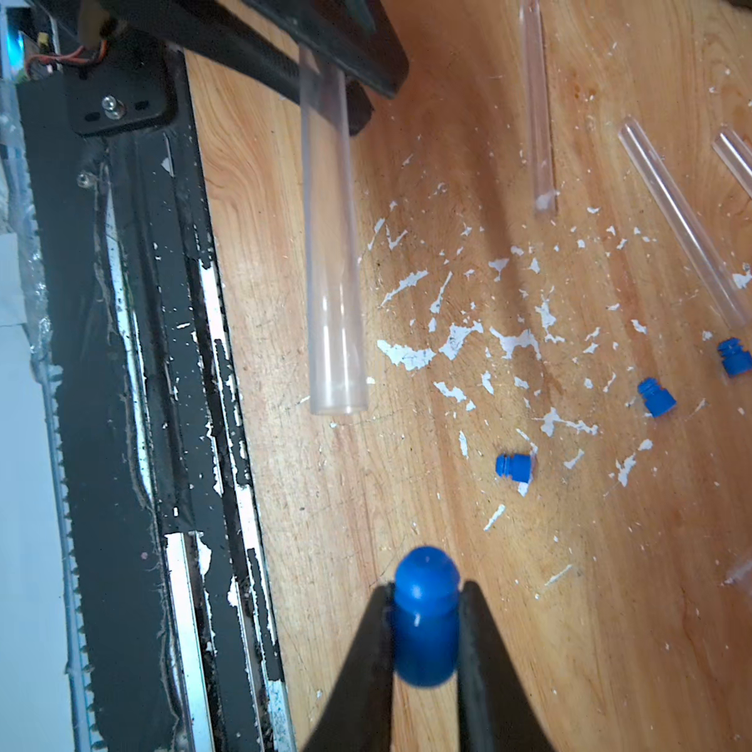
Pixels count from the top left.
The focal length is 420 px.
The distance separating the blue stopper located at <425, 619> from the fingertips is 0.014 m.
